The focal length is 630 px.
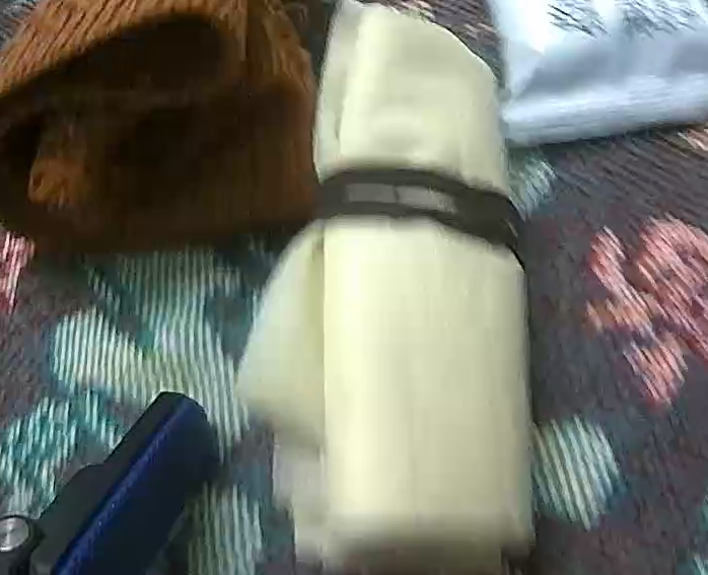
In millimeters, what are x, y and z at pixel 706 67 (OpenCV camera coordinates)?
(87, -55, 132)

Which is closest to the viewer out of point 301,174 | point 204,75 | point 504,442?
point 504,442

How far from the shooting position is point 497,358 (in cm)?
9.4

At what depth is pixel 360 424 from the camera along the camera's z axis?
0.08 metres

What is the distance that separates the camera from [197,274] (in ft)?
0.46

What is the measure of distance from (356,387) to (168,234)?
7.3 cm

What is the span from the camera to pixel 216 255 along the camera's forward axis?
14.0 centimetres

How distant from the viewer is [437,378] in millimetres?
86

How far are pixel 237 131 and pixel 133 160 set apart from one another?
0.02m

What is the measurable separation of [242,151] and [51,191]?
0.137 ft

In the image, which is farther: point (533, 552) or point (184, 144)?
point (184, 144)

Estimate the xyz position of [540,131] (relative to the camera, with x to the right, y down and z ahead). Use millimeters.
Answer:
(43, -36, 137)

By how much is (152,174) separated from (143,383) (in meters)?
0.04

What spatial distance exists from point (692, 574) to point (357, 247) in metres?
0.09

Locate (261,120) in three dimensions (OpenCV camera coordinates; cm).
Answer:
(-2.0, -3.4, 12.6)

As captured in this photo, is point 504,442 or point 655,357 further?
point 655,357

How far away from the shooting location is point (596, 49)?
13.0 centimetres

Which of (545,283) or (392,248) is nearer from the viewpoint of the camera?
(392,248)

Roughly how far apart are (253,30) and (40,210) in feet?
0.21

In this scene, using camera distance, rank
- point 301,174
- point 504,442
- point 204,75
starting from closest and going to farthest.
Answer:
1. point 504,442
2. point 204,75
3. point 301,174

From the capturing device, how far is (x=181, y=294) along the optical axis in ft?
0.45

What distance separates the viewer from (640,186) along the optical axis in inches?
5.23

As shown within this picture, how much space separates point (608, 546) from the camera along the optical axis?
0.327ft
